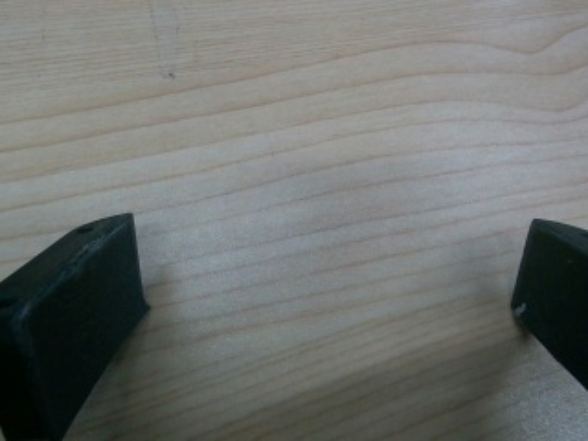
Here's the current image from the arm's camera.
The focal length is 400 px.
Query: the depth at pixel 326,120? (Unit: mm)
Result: 122
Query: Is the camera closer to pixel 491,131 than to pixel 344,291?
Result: Nope.
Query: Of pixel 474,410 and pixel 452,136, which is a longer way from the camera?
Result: pixel 452,136
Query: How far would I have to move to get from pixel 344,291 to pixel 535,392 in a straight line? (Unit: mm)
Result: 49
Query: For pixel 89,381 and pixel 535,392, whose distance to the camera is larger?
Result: pixel 535,392
